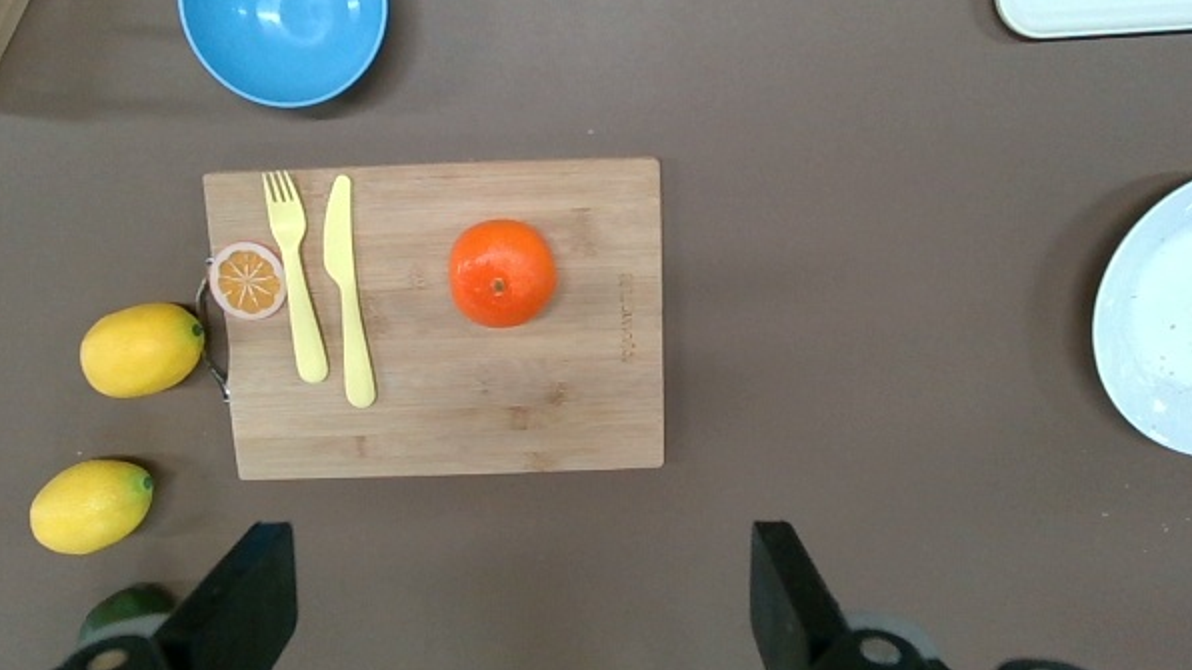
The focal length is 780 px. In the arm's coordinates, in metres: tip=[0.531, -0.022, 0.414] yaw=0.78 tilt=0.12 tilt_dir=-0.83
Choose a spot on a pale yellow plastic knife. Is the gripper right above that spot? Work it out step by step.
Pale yellow plastic knife: at (339, 233)
Spot straight below the gripper: (562, 218)
Error right in the picture ≈ -0.163 m
Error up in the picture ≈ -0.007 m
Picture right, in the arm's axes = (cos(yaw), sin(yaw)) = (cos(0.78), sin(0.78)) = (0.711, 0.703)
Picture up, in the arm's axes = (-sin(yaw), cos(yaw)) = (-0.703, 0.711)
Move = error right × picture right + error up × picture up = -0.163 × (0.711, 0.703) + (-0.007) × (-0.703, 0.711) = (-0.111, -0.120) m
Goal = tip + move = (0.531, -0.022) + (-0.111, -0.120) = (0.420, -0.142) m
Length of the move = √((-0.111)² + (-0.120)²) = 0.163 m
Lined up (within 0.02 m)? 0.163 ≥ 0.02, so no
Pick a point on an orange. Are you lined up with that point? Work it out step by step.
Orange: at (503, 277)
Spot straight below the gripper: (562, 218)
Error right in the picture ≈ -0.039 m
Error up in the picture ≈ -0.028 m
Picture right, in the arm's axes = (cos(yaw), sin(yaw)) = (cos(0.78), sin(0.78)) = (0.711, 0.703)
Picture up, in the arm's axes = (-sin(yaw), cos(yaw)) = (-0.703, 0.711)
Move = error right × picture right + error up × picture up = -0.039 × (0.711, 0.703) + (-0.028) × (-0.703, 0.711) = (-0.008, -0.047) m
Goal = tip + move = (0.531, -0.022) + (-0.008, -0.047) = (0.523, -0.069) m
Length of the move = √((-0.008)² + (-0.047)²) = 0.048 m
Lined up (within 0.02 m)? 0.048 ≥ 0.02, so no
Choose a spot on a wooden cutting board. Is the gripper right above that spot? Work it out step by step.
Wooden cutting board: at (557, 393)
Spot straight below the gripper: (562, 218)
Error right in the picture ≈ -0.008 m
Error up in the picture ≈ -0.133 m
Picture right, in the arm's axes = (cos(yaw), sin(yaw)) = (cos(0.78), sin(0.78)) = (0.711, 0.703)
Picture up, in the arm's axes = (-sin(yaw), cos(yaw)) = (-0.703, 0.711)
Move = error right × picture right + error up × picture up = -0.008 × (0.711, 0.703) + (-0.133) × (-0.703, 0.711) = (0.088, -0.100) m
Goal = tip + move = (0.531, -0.022) + (0.088, -0.100) = (0.619, -0.122) m
Length of the move = √(0.088² + (-0.100)²) = 0.133 m
Lined up (within 0.02 m)? 0.133 ≥ 0.02, so no
